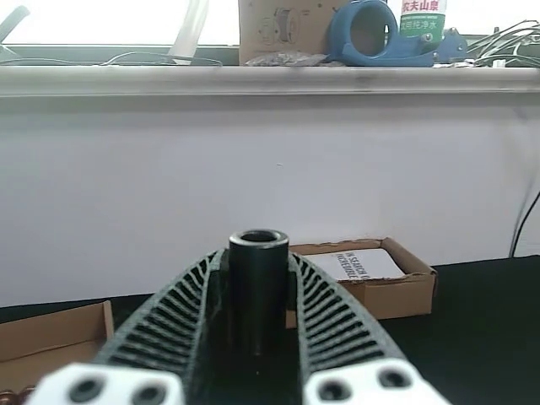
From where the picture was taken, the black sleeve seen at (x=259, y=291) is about 0.122 meters away.
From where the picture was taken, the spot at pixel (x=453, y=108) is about 0.483 meters away.
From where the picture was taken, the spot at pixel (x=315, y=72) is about 0.396 meters away.
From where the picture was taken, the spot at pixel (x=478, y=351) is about 0.358 meters away.
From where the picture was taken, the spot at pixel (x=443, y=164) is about 0.508 meters away.
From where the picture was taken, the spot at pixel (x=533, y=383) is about 0.311 meters away.
